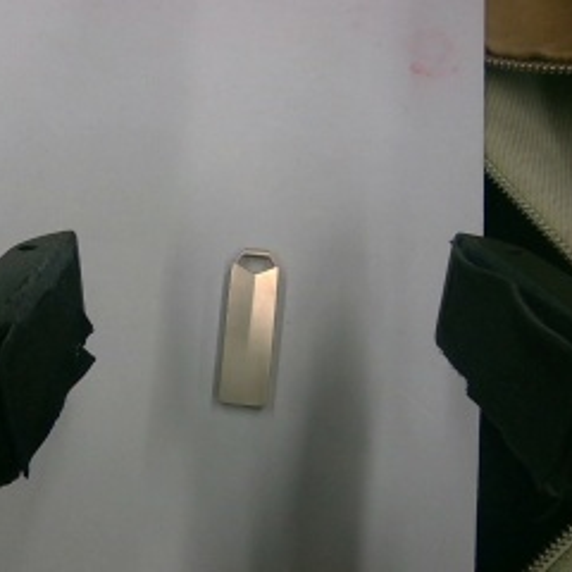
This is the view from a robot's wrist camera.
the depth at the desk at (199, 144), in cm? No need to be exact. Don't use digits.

fourteen centimetres

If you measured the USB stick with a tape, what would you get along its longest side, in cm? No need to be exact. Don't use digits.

four centimetres

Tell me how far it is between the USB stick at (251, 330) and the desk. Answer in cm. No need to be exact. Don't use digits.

five centimetres

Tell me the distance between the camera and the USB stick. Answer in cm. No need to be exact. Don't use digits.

thirteen centimetres

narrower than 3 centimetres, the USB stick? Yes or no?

yes

